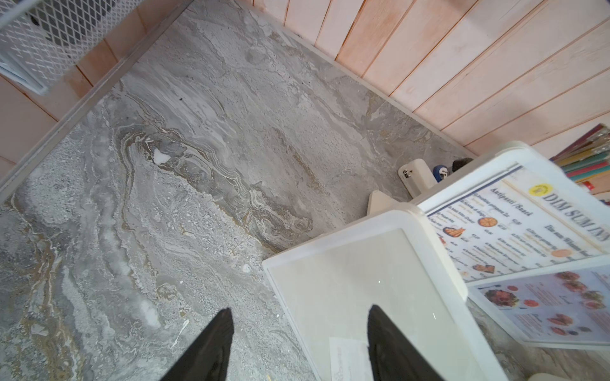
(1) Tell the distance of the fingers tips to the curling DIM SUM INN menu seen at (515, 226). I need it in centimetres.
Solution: Estimated at 23.3 cm.
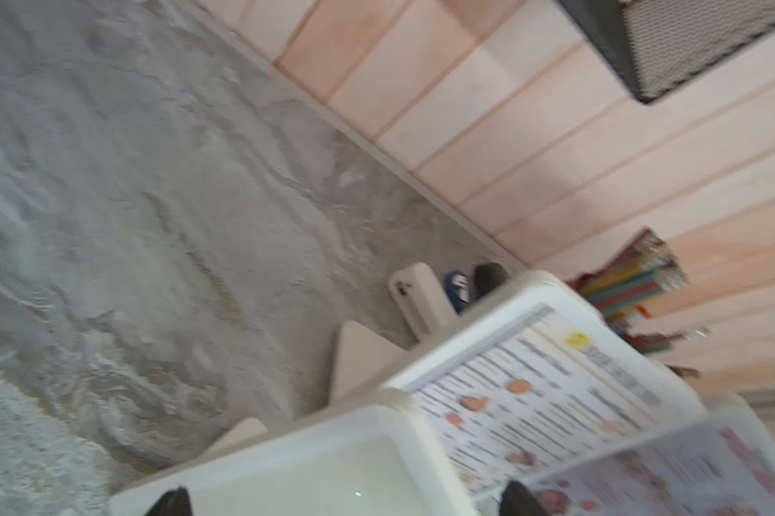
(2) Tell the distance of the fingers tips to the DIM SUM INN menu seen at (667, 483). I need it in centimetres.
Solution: Estimated at 40.3 cm.
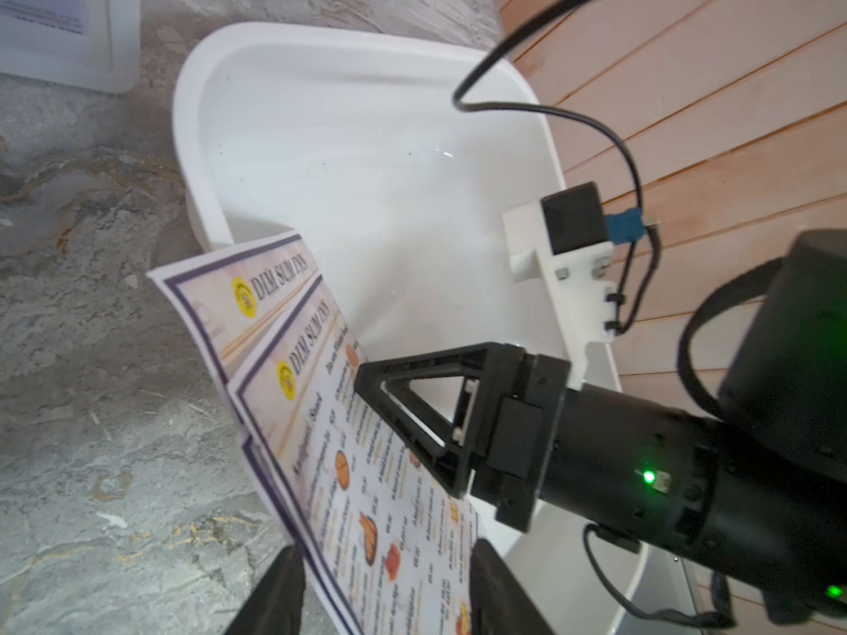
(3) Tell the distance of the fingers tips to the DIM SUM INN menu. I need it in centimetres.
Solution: Estimated at 7.2 cm.
